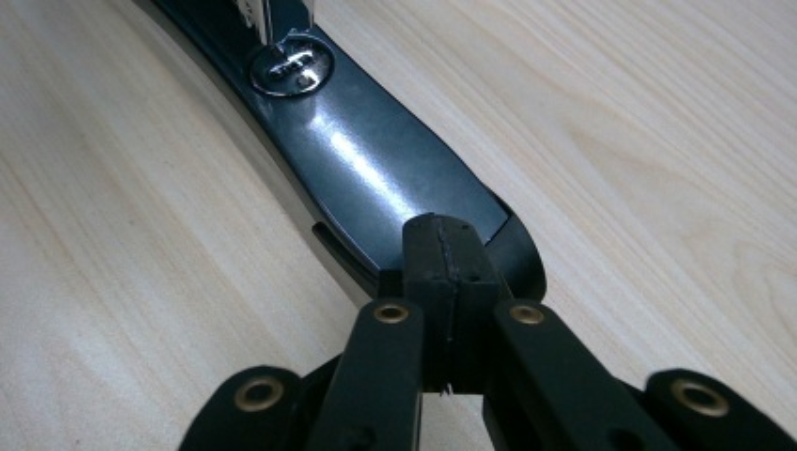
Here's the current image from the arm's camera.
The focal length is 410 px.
depth to the round silver plate located at (294, 64) (millimeters): 132
the round silver plate located at (294, 64) span across (millimeters): 27
